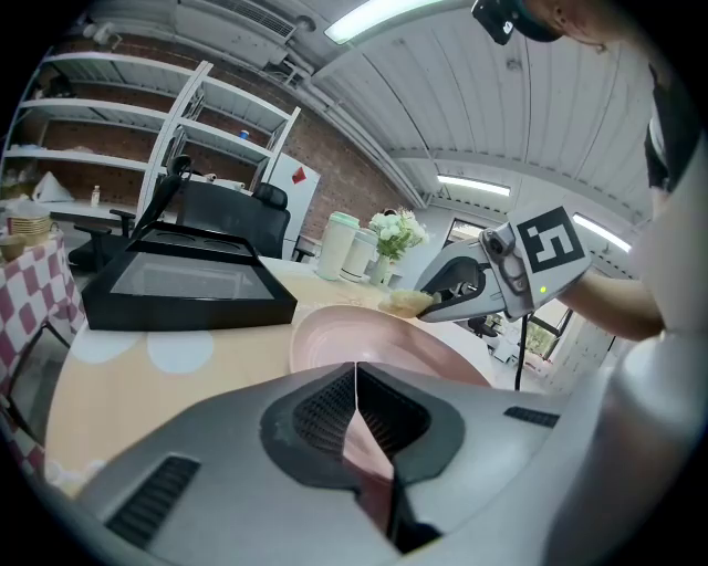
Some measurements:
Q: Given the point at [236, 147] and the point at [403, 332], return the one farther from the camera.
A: the point at [236, 147]
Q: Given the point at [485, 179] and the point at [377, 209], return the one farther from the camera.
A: the point at [377, 209]
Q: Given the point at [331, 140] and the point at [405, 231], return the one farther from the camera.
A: the point at [331, 140]
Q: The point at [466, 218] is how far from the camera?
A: about 3.51 m
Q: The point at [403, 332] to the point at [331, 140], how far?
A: about 2.93 m
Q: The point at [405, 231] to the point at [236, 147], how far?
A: about 1.80 m
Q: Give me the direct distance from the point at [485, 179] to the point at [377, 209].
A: about 2.17 m
